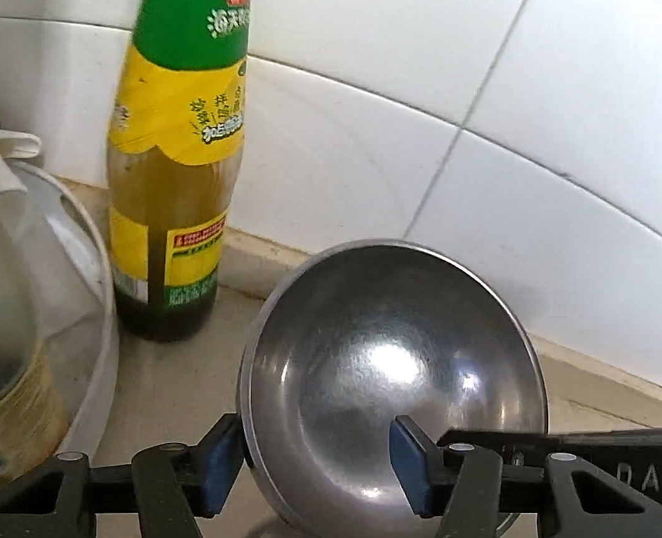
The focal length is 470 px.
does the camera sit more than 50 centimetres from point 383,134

Nope.

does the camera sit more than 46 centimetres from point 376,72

Nope.

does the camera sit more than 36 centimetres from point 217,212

Nope.

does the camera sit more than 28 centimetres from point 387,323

Nope.

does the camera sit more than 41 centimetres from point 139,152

Nope.

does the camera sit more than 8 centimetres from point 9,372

Yep.

